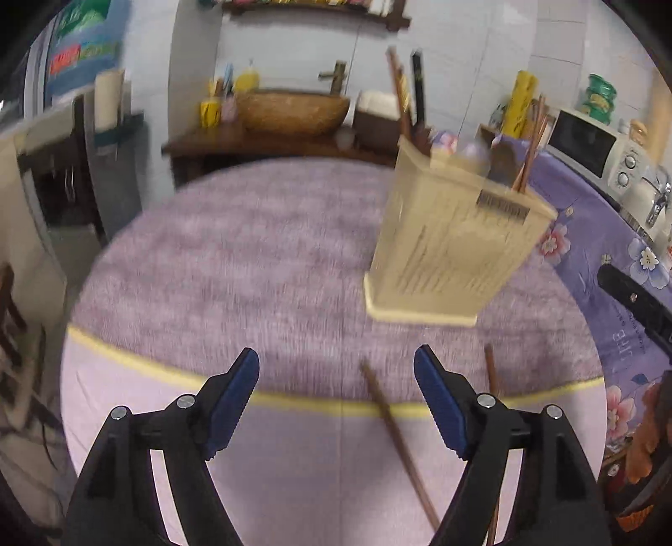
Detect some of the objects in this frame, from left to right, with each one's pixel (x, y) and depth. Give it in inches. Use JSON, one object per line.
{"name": "yellow cup", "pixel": [210, 109], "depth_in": 28.8}
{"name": "woven basket", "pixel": [285, 112], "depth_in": 23.6}
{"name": "brown and white container", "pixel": [376, 122], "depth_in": 23.6}
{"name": "brown wooden chopstick", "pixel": [396, 71], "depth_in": 5.8}
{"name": "brown wooden chopstick", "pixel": [401, 446], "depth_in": 6.2}
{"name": "black handled utensil", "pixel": [418, 89], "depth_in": 5.9}
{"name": "beige plastic utensil holder", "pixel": [450, 238], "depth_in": 6.9}
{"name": "brown wooden chopstick", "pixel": [493, 382], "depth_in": 8.2}

